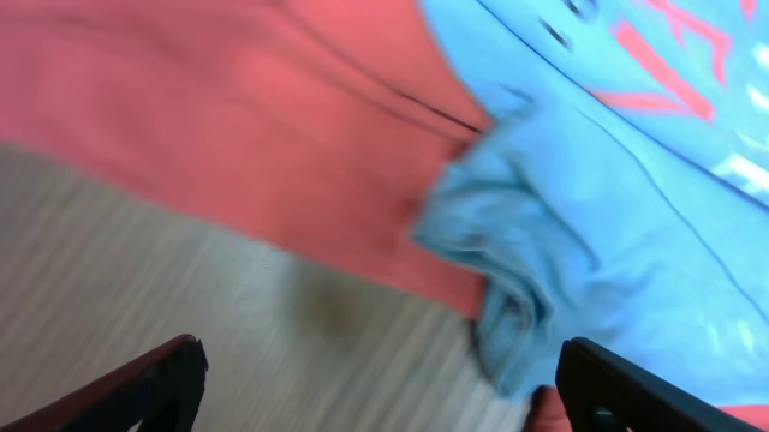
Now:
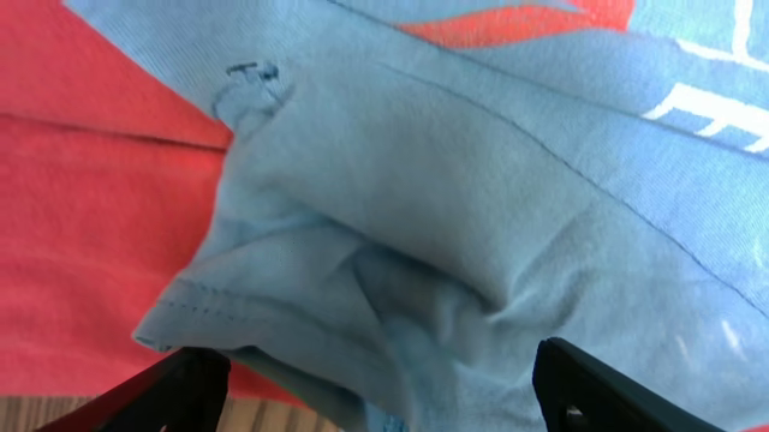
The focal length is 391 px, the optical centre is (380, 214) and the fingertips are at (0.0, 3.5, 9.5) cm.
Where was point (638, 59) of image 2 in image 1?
[714, 137]
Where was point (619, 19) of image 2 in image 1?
[705, 113]
